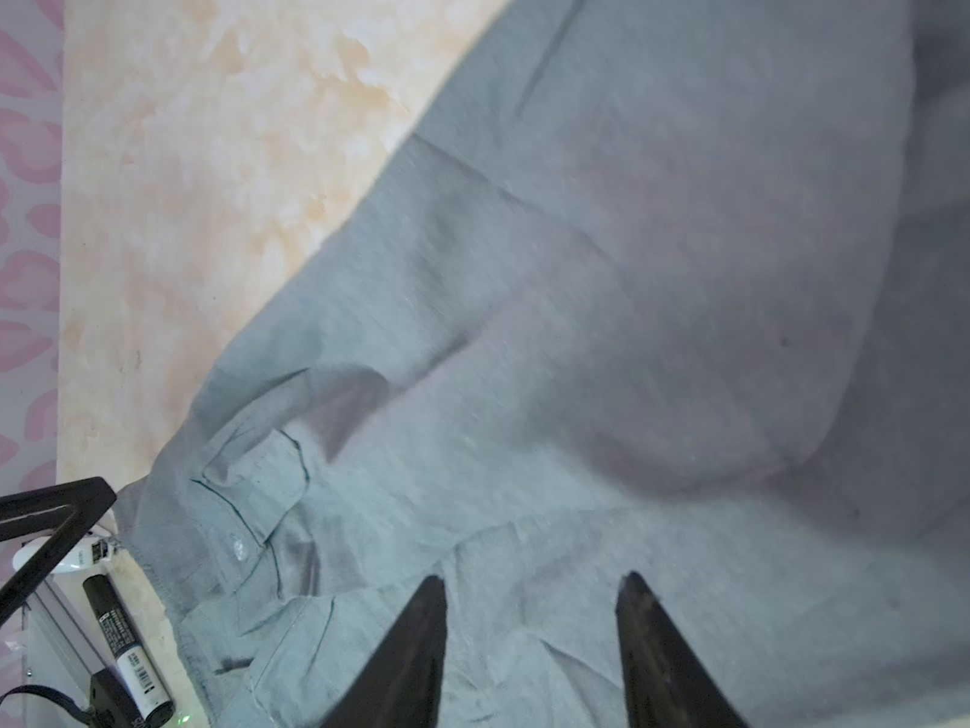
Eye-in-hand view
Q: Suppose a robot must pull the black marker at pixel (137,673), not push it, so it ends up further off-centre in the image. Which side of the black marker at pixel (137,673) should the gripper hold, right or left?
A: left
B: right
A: A
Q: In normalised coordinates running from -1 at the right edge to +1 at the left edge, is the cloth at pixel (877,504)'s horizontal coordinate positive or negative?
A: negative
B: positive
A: A
